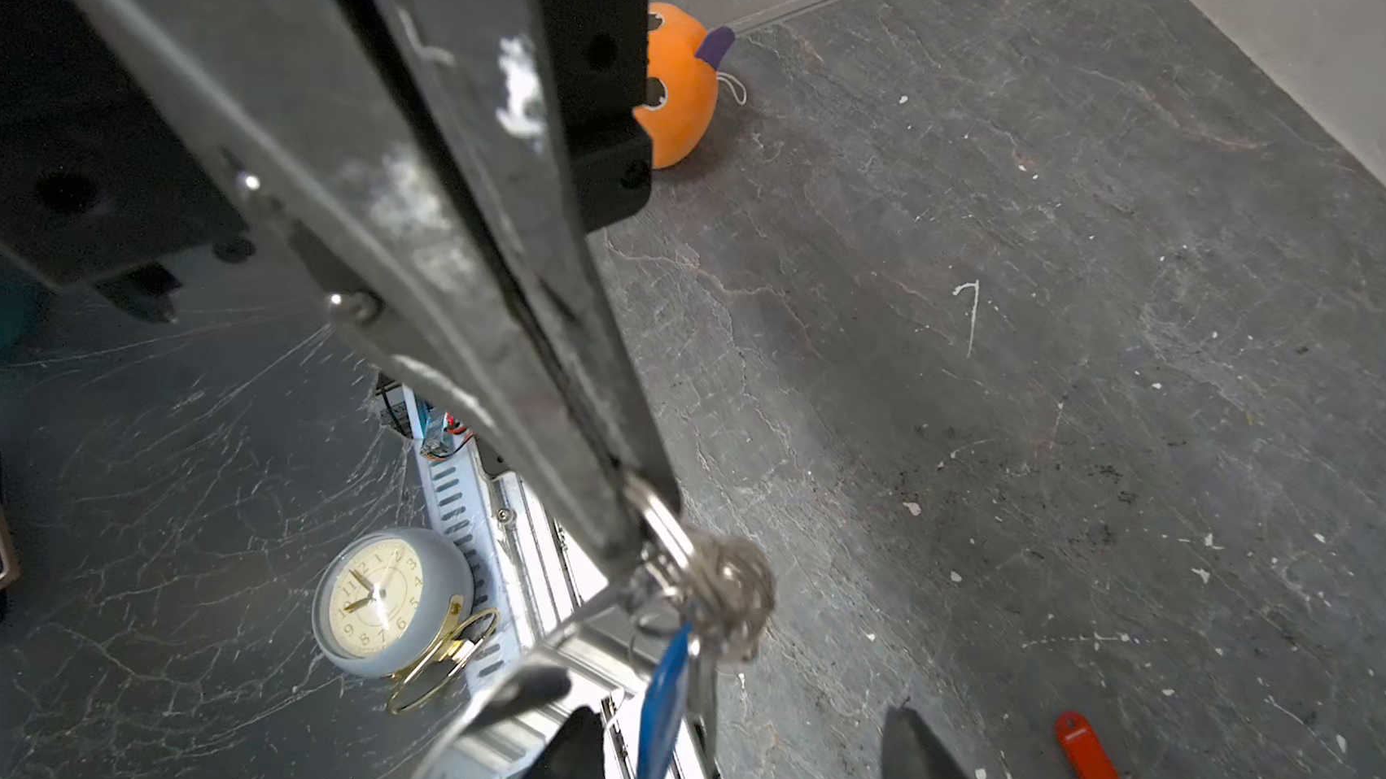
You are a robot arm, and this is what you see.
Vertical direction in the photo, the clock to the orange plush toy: up.
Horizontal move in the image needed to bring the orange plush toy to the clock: left.
